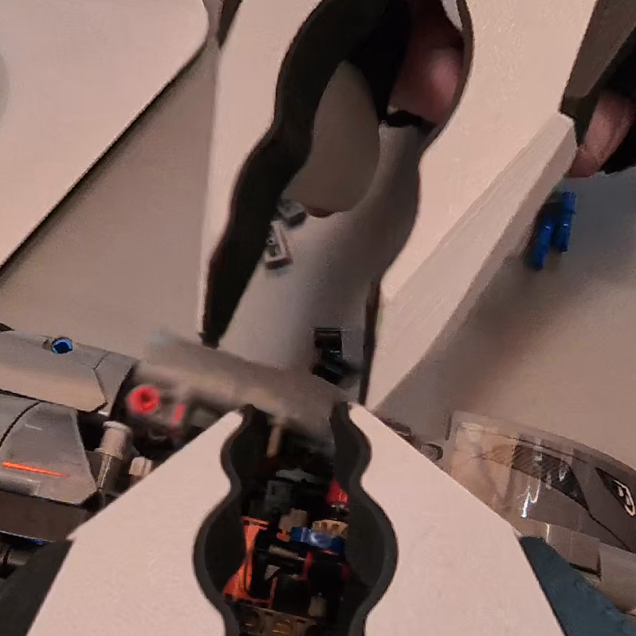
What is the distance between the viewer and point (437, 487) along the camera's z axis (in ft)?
0.34

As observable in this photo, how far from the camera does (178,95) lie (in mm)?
279

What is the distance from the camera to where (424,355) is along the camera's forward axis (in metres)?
0.14

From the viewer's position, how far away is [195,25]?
29.4 centimetres

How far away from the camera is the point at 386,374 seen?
137mm
